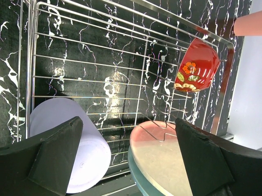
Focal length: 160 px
Is the lavender cup near (x=93, y=155) farther from the camera than pixel (x=78, y=69), or is it the other way around?
Pixel (x=78, y=69).

Estimate how far from the lens pixel (x=125, y=65) is.
~336 mm.

What's the distance between pixel (x=40, y=64) and the lavender cup near (x=93, y=155)?
~178 mm.

how far away is pixel (x=136, y=42) from the camera in this shot
~339 mm.

How far is pixel (x=79, y=187) from pixel (x=78, y=69)?
~194 mm.

Distance from camera to pixel (x=241, y=103): does it exceed 500 mm?
Yes.

Range to pixel (x=40, y=64)?
~248 mm.

Give the depth of pixel (x=69, y=142) relative to the camera.
~115 mm.

